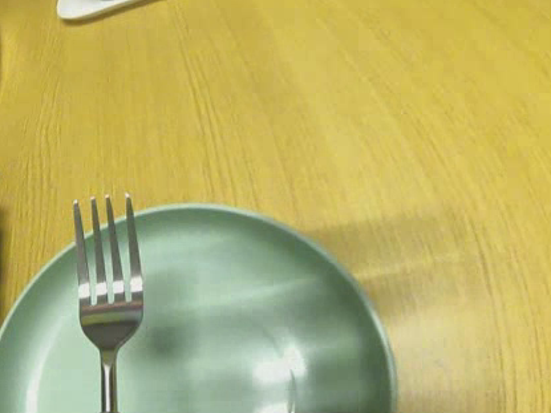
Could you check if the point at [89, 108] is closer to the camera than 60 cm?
yes
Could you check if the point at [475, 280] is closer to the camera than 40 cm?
yes
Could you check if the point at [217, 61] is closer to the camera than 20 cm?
no
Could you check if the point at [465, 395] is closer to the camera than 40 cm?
yes
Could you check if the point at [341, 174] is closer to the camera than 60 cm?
yes
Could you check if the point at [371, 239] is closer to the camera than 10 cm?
no
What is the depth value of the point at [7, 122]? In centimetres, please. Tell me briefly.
Somewhere near 31.6 cm.
